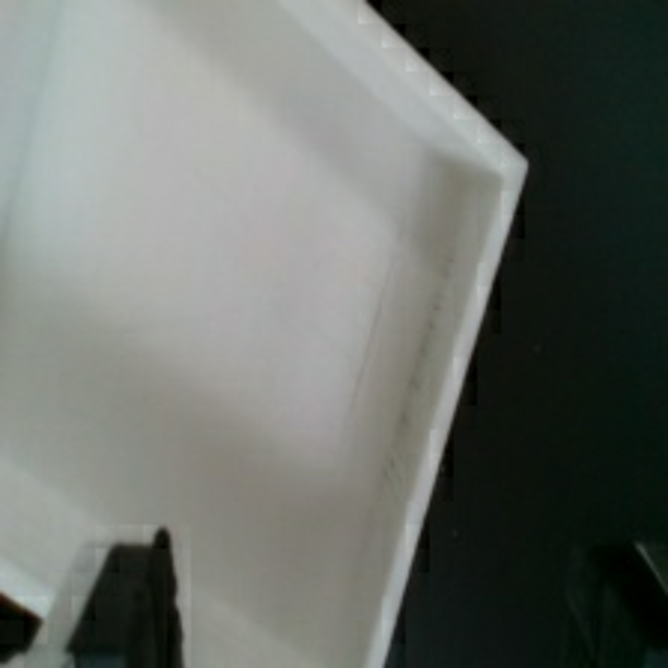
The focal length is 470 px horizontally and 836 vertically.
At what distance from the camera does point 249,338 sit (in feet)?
0.632

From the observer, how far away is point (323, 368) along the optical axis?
0.644 feet

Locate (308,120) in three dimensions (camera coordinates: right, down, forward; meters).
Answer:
(-0.012, -0.047, 0.189)

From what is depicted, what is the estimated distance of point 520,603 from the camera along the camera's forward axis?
0.707 ft

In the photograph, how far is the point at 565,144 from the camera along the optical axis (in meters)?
0.203

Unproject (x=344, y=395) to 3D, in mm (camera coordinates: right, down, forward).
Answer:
(2, 16, 198)

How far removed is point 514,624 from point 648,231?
0.115 m

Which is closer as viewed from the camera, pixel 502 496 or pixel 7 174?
pixel 7 174

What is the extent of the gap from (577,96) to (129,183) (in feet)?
0.609

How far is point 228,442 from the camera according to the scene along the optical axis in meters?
0.194

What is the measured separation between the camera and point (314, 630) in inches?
8.02

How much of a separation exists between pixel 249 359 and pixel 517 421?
0.387 ft

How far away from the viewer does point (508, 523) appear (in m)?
0.212

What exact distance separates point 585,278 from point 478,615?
9.7 centimetres

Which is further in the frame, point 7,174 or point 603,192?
point 603,192

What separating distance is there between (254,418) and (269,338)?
0.020 metres

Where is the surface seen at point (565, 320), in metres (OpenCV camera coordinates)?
(0.100, -0.002, 0.208)

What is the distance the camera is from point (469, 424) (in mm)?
207

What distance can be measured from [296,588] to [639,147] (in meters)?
0.183

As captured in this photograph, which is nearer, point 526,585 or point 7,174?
point 7,174

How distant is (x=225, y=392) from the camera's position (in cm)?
19.3
